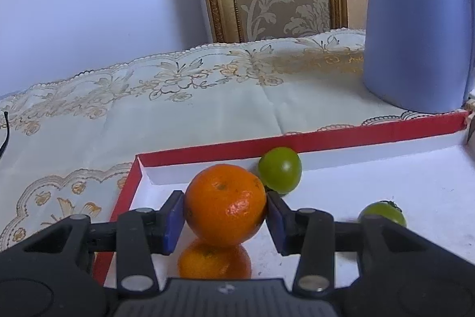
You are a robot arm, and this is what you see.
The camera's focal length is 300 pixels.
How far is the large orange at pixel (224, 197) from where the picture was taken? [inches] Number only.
5.0
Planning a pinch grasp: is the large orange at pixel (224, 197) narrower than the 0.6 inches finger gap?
No
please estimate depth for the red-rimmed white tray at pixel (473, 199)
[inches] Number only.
6.9
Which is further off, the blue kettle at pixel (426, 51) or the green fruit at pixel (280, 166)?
blue kettle
